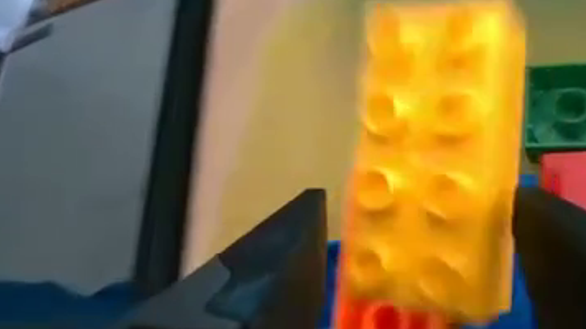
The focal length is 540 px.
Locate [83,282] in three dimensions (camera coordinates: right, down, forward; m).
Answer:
(-0.105, 0.059, 0.292)

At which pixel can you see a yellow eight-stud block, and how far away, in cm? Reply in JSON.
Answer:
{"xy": [435, 153], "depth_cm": 10.8}

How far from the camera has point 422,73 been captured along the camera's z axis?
0.371 ft

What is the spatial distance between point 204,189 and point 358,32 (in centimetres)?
11.1

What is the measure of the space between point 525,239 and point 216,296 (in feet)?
0.19

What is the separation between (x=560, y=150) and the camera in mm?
164

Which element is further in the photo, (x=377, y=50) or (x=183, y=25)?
(x=183, y=25)

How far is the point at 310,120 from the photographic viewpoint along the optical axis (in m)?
0.22

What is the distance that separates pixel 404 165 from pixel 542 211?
3.2 cm

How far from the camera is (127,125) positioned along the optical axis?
317 mm

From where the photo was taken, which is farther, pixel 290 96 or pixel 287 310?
pixel 290 96

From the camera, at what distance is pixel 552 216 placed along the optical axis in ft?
0.28

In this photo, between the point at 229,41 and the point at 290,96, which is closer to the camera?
the point at 290,96

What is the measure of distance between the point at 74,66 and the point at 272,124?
0.20 metres

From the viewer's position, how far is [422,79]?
113mm

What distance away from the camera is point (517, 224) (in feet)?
0.32

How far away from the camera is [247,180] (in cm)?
21.9

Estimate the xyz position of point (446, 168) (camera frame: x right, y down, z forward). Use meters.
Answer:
(0.031, 0.001, 0.106)
